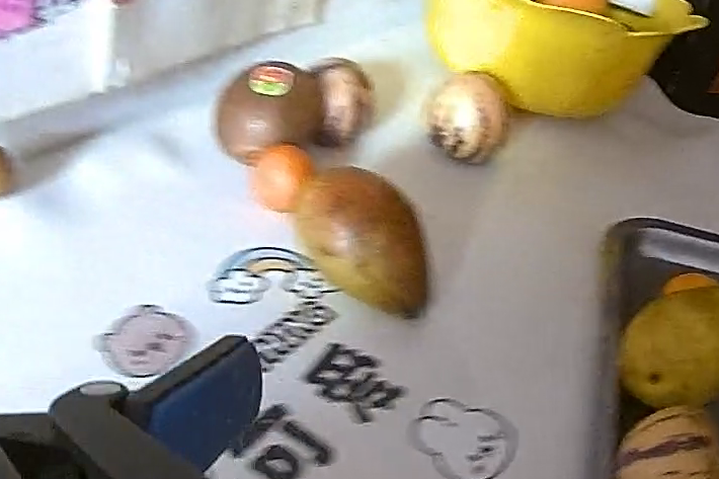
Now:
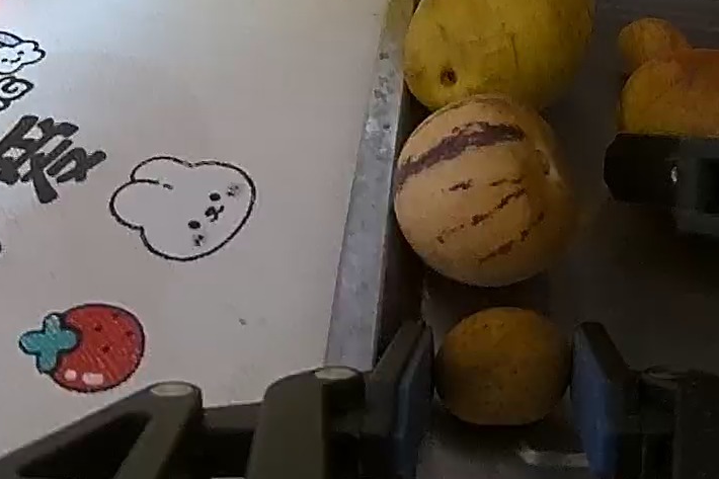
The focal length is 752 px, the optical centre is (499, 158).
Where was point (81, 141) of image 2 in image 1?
[382, 375]
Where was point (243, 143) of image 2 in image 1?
[503, 397]
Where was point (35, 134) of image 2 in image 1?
[343, 361]
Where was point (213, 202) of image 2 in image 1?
[487, 441]
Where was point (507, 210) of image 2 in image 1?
out of view
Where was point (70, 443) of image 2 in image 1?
on the gripper
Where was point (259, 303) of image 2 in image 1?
out of view
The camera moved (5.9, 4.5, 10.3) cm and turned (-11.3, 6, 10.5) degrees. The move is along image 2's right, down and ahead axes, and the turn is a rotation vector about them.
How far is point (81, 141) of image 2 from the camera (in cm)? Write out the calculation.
Match in image 1: (382, 375)
Lens distortion: too large to triangulate
Depth ≈ 20.4 cm
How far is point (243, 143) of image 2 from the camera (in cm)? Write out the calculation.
Match in image 1: (503, 397)
Lens distortion: too large to triangulate
Depth ≈ 22.0 cm
